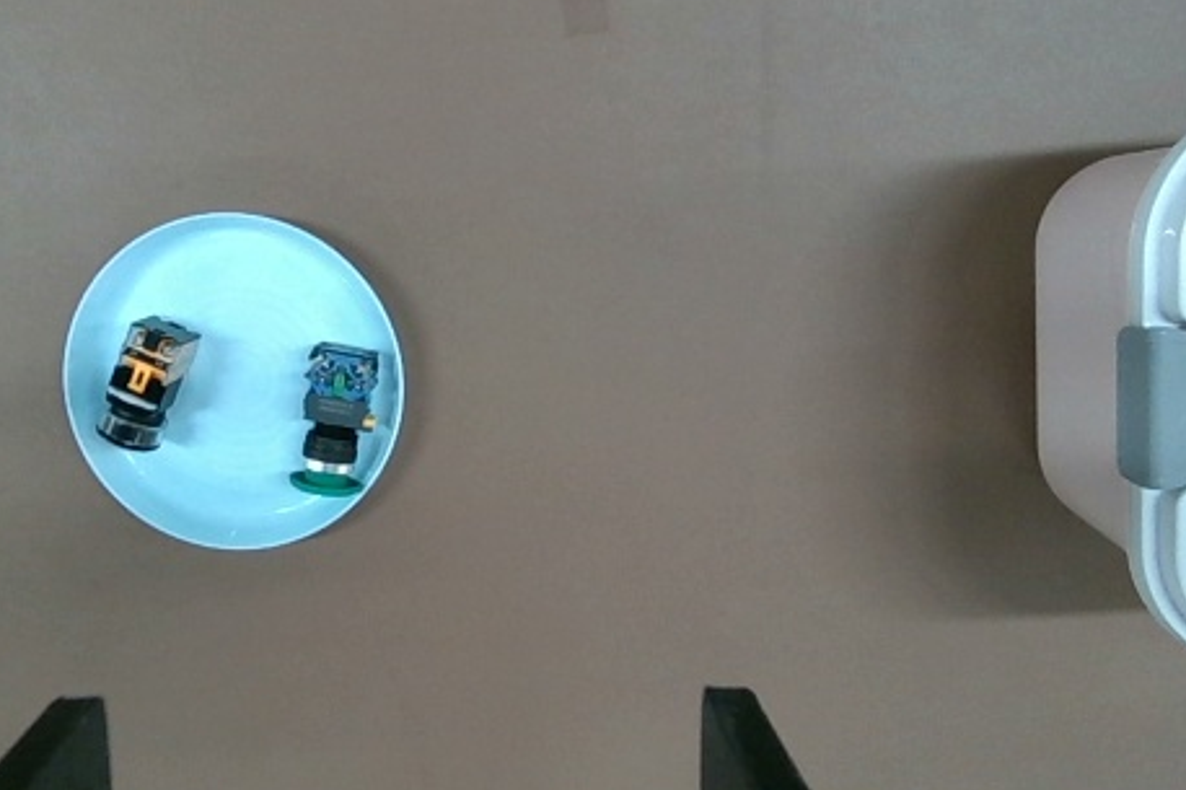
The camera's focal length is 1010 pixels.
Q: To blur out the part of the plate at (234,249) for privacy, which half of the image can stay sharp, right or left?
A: right
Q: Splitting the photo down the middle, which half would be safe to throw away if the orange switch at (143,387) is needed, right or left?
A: right
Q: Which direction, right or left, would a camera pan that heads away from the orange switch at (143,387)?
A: right
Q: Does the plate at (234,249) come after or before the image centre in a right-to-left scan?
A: after
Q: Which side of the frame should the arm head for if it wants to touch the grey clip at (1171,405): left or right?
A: right
